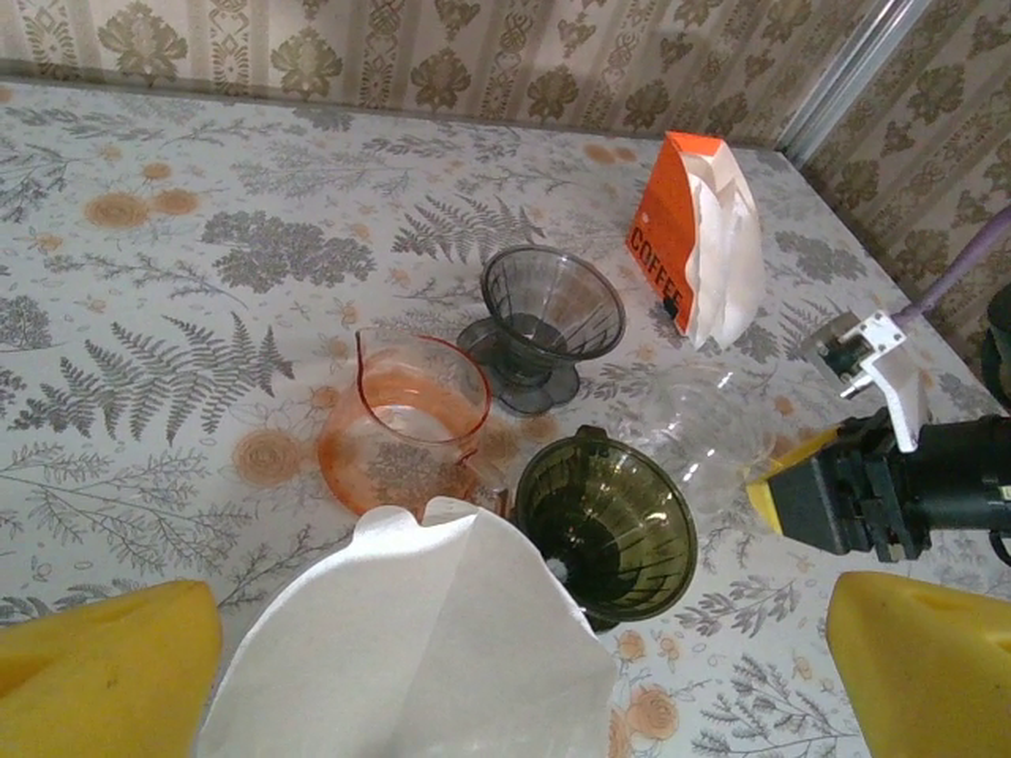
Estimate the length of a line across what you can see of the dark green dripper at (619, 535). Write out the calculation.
Physical span: about 10.6 cm
Edge pixels: (550, 445), (672, 604)
Span in the image = sqrt((672 - 550)^2 + (604 - 445)^2) = 200 px
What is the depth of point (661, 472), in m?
0.362
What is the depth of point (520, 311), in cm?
46.4
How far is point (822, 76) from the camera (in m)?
0.855
